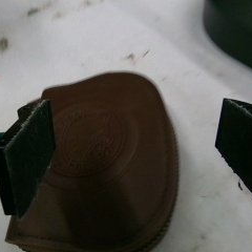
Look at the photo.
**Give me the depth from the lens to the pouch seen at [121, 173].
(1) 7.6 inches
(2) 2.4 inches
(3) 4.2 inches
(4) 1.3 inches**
(3)

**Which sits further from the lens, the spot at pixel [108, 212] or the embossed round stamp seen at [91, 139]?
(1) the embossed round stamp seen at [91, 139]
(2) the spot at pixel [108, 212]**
(1)

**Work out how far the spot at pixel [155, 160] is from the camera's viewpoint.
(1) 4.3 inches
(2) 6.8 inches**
(1)

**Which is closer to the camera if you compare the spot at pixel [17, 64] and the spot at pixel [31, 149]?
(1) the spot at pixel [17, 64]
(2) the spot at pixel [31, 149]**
(2)

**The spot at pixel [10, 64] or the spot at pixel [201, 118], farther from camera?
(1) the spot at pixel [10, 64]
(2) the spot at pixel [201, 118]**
(1)

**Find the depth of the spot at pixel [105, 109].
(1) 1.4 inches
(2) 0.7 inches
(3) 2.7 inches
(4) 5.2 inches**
(4)

